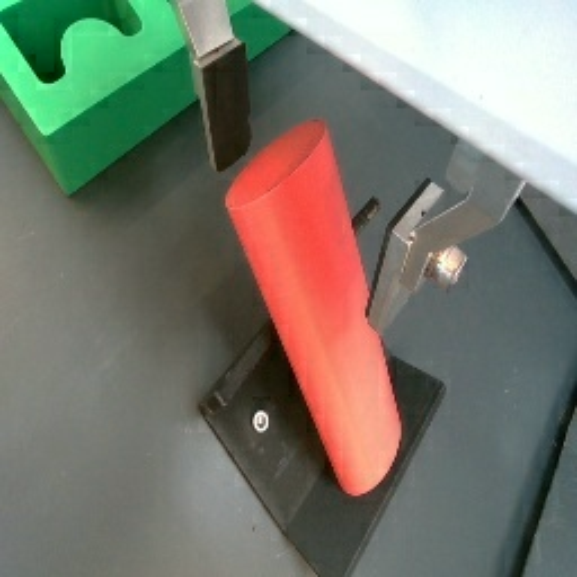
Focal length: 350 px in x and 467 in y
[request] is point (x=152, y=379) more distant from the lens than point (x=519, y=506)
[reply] Nope.
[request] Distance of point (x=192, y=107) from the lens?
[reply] About 25.9 centimeters.
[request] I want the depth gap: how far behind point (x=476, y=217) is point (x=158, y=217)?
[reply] About 14.0 centimeters.
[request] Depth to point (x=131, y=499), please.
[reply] About 19.3 centimeters.
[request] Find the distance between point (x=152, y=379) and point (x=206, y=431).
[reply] About 4.0 centimeters.
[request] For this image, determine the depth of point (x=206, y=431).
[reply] About 21.3 centimeters.
